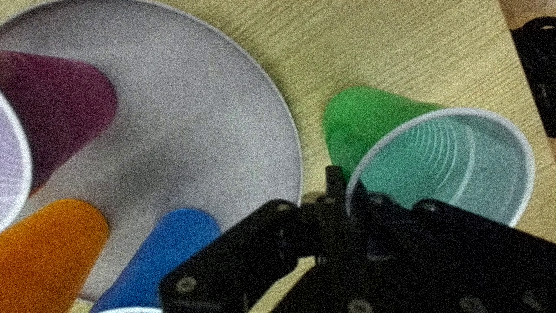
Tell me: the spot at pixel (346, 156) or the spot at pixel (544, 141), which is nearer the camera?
The closer one is the spot at pixel (346, 156).
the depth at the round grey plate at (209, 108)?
It's about 250mm away.
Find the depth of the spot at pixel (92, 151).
About 254mm from the camera.
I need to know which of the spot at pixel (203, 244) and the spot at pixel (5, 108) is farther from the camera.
The spot at pixel (203, 244) is deeper.
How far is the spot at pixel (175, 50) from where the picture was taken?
Looks like 233mm.
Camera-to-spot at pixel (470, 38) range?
It's 251mm away.
